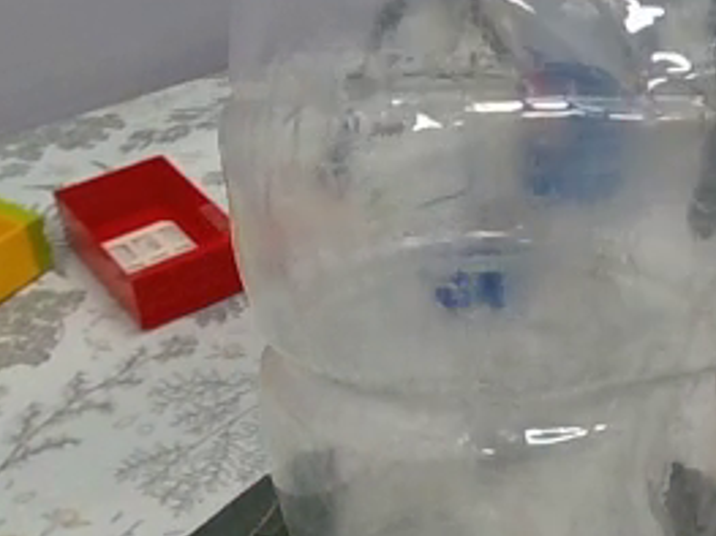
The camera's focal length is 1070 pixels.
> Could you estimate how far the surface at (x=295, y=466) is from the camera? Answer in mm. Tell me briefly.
Measured from the camera, the surface at (x=295, y=466) is 108 millimetres away.
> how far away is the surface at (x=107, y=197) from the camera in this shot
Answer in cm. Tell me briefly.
The surface at (x=107, y=197) sits 61.7 centimetres from the camera.
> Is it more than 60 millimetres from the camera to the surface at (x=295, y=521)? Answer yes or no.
Yes
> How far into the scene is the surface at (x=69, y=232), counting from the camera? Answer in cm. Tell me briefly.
Looking through the camera, the surface at (x=69, y=232) is about 59.7 centimetres away.
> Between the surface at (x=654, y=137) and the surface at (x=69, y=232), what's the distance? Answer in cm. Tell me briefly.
The distance separating the surface at (x=654, y=137) and the surface at (x=69, y=232) is roughly 53.8 centimetres.
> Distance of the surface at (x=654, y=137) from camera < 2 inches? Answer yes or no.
No
